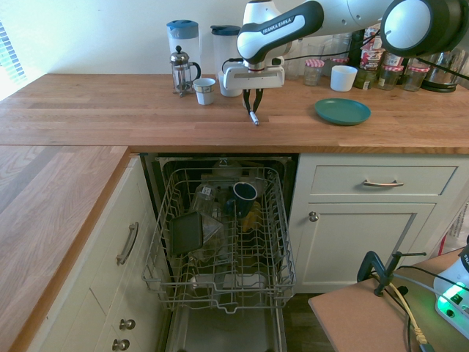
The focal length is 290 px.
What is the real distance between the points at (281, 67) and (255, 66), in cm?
9.0
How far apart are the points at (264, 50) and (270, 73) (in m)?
0.23
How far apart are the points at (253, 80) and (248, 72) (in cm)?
3.1
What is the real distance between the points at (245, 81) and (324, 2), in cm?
37.5
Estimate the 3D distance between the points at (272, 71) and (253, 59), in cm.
19.7
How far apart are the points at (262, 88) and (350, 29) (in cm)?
38.5
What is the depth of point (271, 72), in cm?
92.7
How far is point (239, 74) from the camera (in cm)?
91.5
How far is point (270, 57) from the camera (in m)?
0.77
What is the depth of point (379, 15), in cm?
55.2
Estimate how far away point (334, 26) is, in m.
0.60
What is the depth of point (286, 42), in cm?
66.4
